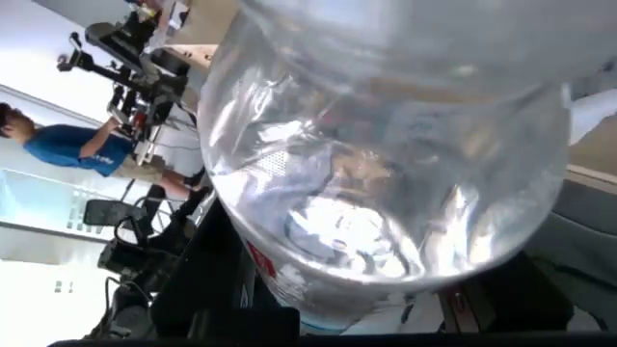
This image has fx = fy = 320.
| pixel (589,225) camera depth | 35.8 inches |
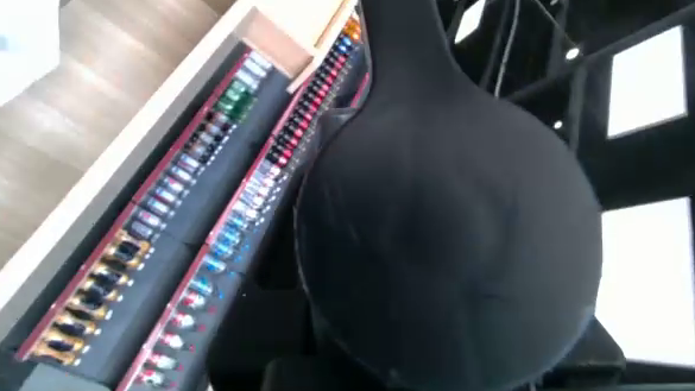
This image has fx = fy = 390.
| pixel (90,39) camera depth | 27.1 inches |
